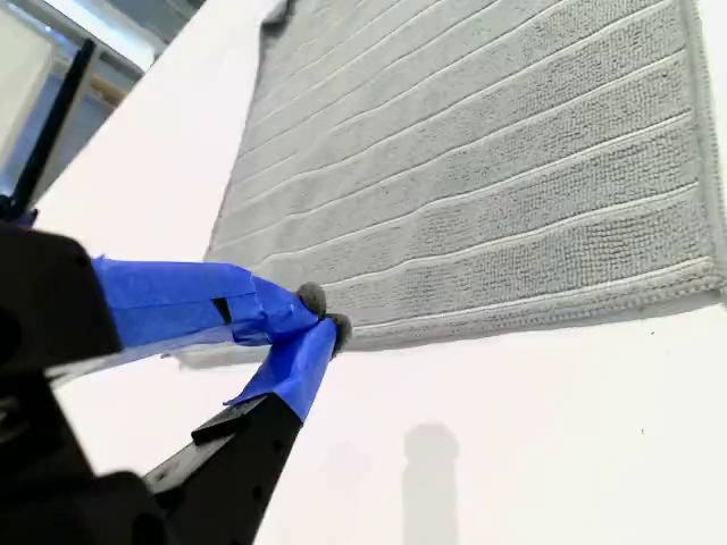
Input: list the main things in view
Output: grey striped cloth, white surface, black gripper with blue tape
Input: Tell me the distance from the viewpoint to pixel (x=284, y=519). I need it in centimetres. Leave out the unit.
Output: 21.5
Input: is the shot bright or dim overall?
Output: bright, whites nearly blown out
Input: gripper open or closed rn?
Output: The gripper looks closed, with its fingertips together.
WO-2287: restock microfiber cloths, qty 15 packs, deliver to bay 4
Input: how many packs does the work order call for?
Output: 15 packs
